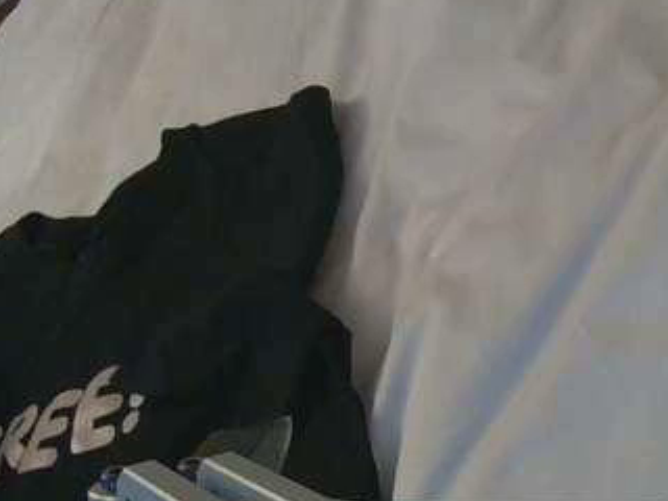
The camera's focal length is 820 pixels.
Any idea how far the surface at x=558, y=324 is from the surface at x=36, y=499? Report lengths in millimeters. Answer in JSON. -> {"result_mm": 319}
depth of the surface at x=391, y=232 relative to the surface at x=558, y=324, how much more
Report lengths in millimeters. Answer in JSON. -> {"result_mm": 125}
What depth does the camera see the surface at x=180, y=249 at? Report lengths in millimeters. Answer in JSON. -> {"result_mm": 557}
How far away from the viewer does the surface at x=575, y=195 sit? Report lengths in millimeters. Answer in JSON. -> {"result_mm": 360}
